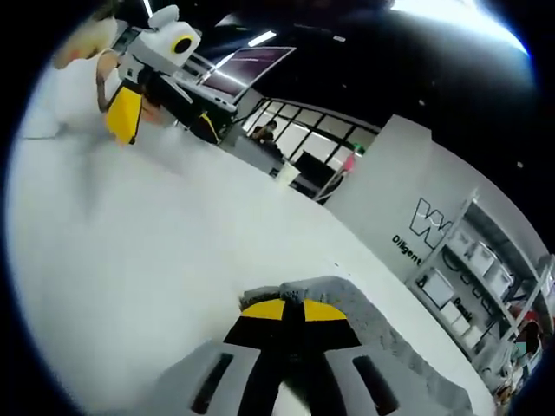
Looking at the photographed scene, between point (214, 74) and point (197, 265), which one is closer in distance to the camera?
point (197, 265)

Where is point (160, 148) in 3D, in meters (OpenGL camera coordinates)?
(-0.221, 0.119, -0.247)

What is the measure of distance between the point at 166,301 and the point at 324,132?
15.191 feet

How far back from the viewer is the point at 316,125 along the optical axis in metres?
4.276

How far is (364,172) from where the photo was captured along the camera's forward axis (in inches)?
99.60

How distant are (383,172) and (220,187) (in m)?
2.653

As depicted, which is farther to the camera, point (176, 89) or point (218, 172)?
point (218, 172)

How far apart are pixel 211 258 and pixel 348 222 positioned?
2630 millimetres

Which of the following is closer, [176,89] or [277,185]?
[176,89]

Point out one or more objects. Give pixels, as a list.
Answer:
- white table (130,260)
- towel (368,316)

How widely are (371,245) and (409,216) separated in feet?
2.263

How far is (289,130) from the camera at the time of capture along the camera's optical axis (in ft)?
16.111

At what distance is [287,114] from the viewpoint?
16.760 ft

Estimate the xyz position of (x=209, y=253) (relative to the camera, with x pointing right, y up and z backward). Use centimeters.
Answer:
(-6.8, -3.2, -14.8)

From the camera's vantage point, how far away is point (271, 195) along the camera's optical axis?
47.0cm

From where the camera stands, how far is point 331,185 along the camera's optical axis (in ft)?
8.952

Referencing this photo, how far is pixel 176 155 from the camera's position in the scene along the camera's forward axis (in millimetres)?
271

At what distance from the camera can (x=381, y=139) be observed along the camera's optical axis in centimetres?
242.4
